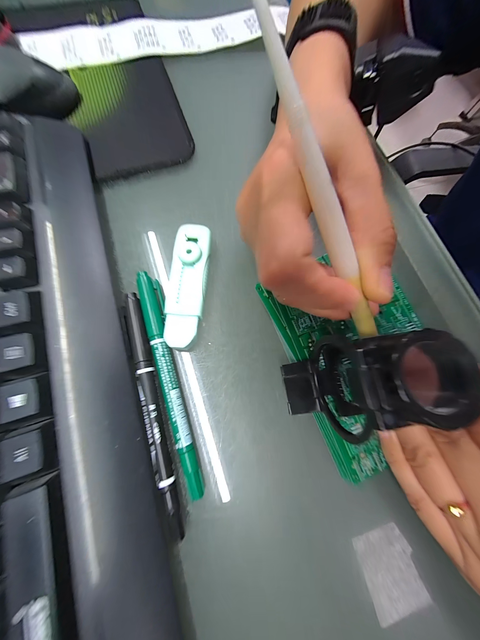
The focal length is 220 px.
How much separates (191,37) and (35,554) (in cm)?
42.6

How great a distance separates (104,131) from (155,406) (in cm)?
24.3

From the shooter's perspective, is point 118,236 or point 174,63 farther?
point 174,63

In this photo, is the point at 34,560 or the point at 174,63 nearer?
the point at 34,560

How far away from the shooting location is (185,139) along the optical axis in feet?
0.63

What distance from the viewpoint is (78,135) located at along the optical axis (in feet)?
0.58

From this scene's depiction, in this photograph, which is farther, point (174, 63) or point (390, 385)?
point (174, 63)

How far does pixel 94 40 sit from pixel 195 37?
0.10 m

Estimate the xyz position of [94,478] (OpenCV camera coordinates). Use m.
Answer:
(-0.071, 0.078, 0.105)

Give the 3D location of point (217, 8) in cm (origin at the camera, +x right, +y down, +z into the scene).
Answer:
(-3.4, -46.8, 32.5)

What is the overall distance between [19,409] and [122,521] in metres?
0.07

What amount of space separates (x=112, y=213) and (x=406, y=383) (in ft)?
0.72

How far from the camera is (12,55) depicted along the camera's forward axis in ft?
0.55

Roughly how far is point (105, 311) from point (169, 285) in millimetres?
43

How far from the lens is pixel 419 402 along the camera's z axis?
8.7 cm

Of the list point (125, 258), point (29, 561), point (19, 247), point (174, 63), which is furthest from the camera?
point (174, 63)

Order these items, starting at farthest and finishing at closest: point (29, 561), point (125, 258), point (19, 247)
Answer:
point (125, 258), point (19, 247), point (29, 561)

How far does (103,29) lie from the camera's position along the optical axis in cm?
22.5

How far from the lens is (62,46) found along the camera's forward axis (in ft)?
0.70

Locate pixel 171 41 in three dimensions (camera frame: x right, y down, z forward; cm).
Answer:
(-7.2, -29.3, 22.7)

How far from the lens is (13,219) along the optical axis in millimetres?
129

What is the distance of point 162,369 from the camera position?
0.13 m

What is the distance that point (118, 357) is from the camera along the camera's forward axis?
129 millimetres
